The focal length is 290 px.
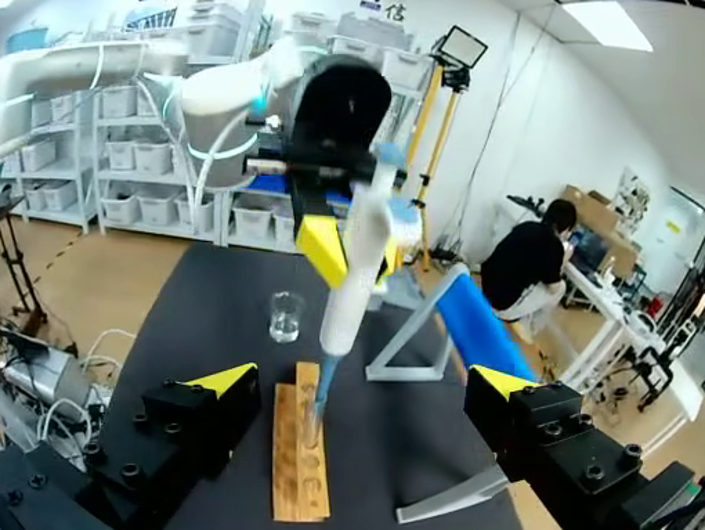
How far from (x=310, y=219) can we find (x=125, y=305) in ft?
6.00

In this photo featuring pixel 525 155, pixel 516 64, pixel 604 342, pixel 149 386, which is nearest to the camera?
pixel 149 386

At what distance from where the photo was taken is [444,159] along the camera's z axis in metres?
2.37

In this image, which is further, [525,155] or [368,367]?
[525,155]

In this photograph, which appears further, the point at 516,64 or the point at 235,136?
the point at 516,64

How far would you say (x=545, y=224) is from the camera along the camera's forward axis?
1364mm

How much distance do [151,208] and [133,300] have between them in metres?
0.77

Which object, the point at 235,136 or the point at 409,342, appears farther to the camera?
the point at 409,342

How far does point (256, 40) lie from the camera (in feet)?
4.59

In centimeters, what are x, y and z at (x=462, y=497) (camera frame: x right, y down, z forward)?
(12.3, 26.8, 23.8)

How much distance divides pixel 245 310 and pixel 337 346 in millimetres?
468

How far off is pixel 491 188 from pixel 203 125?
2.81 metres

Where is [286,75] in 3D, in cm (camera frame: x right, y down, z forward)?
(-6.7, -18.8, 24.1)

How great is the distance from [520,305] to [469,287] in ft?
4.40

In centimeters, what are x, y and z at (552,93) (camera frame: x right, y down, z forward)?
(196.2, -172.0, 201.8)

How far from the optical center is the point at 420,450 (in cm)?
41.7

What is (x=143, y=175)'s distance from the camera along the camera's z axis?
1646mm

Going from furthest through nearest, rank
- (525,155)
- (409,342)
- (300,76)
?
(525,155) → (409,342) → (300,76)

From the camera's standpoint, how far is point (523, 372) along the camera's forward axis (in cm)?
25.6

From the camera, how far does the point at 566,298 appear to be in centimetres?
257.2

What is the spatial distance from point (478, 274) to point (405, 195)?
43.32 inches

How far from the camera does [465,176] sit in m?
2.47

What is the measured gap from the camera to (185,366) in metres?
0.45
